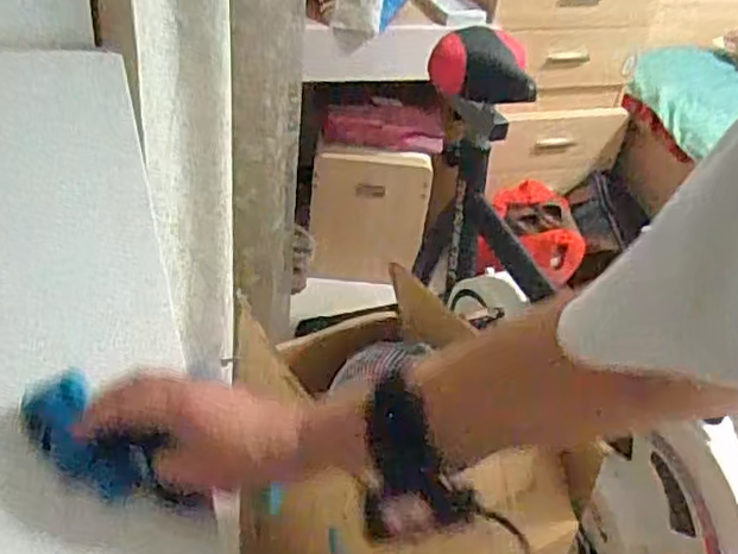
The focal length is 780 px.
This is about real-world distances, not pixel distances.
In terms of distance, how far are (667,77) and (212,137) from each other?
149.8cm

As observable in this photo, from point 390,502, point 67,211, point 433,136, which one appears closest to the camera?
point 390,502

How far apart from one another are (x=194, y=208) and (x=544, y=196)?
3.568 ft

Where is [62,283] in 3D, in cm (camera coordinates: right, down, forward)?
(-52.4, 1.1, 132.6)

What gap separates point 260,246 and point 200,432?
1096 mm

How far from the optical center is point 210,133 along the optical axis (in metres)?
1.223

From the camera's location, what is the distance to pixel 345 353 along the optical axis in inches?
48.02

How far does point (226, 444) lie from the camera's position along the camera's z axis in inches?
19.56

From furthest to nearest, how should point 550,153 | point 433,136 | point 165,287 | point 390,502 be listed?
point 550,153 → point 433,136 → point 165,287 → point 390,502

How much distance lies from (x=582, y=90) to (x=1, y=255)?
1.592 m

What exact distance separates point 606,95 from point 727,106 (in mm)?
340

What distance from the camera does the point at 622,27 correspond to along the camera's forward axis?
212.5 cm

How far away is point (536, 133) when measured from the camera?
2.195 metres

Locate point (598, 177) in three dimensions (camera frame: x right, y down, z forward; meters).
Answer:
(0.675, -0.292, 2.282)

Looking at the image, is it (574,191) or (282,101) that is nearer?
(282,101)

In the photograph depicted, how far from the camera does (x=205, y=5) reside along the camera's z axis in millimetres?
1101

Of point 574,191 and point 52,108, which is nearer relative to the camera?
point 52,108

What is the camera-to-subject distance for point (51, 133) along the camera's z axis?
111.7 centimetres

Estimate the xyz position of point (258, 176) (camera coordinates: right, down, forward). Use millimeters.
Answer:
(-197, -179, 1384)

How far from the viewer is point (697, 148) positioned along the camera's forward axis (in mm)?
2132

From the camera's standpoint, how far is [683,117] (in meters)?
2.162

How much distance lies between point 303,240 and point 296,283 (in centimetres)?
14.4

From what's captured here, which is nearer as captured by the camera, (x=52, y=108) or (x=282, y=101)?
(x=52, y=108)
